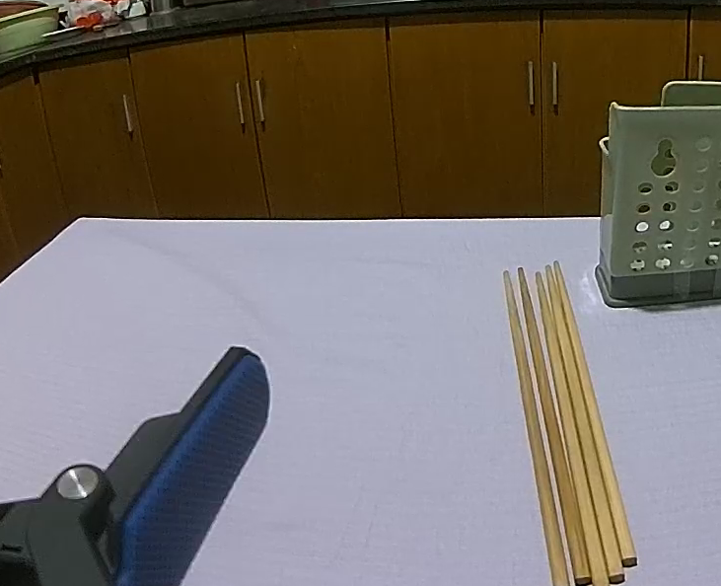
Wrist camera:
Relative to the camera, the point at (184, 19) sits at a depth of 165.6 cm.
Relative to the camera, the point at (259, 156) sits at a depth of 164.7 cm.
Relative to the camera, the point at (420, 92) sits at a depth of 147.2 cm.
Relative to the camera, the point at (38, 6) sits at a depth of 196.5 cm.
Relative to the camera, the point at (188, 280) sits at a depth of 51.6 cm.
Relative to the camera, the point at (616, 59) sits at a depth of 132.3 cm.
